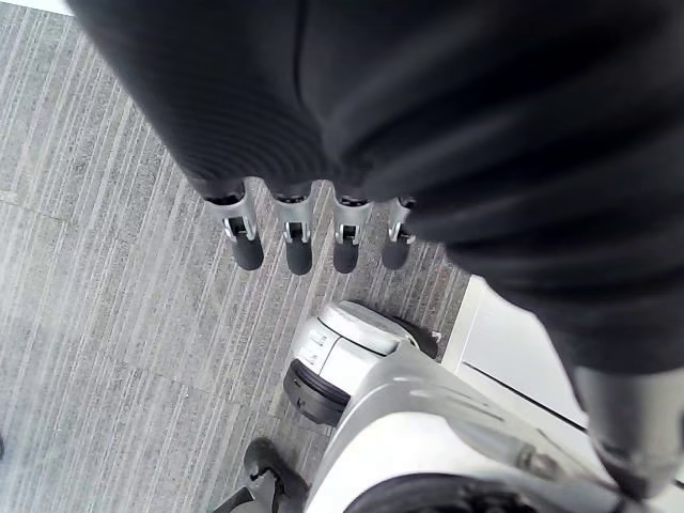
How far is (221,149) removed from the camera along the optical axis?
0.06 meters

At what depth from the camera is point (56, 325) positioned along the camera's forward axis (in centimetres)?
52.4

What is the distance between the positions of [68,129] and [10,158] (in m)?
0.11

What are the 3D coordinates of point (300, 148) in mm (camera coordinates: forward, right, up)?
(63, -10, 23)

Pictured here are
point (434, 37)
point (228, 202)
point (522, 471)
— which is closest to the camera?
point (434, 37)

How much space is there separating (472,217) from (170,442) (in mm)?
657

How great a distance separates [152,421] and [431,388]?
56.8 centimetres

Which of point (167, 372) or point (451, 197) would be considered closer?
point (451, 197)

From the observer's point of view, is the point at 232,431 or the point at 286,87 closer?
the point at 286,87

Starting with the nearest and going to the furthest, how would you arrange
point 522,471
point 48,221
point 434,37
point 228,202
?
point 434,37 → point 522,471 → point 228,202 → point 48,221

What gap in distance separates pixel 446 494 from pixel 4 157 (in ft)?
2.45

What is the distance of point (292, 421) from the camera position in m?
0.54

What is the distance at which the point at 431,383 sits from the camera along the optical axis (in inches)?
6.41

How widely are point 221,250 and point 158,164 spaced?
169mm

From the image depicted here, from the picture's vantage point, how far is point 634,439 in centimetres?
9.6

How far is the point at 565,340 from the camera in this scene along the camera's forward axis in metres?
0.06

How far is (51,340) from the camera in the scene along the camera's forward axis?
525 millimetres

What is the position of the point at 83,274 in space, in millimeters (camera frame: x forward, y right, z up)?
(518, -430, -13)

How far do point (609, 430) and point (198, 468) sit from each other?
2.067 feet

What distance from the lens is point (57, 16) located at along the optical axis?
50.6 centimetres

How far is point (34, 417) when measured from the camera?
0.53 m

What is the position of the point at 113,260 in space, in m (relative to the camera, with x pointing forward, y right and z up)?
(0.518, -0.382, 0.010)

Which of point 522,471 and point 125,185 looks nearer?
point 522,471
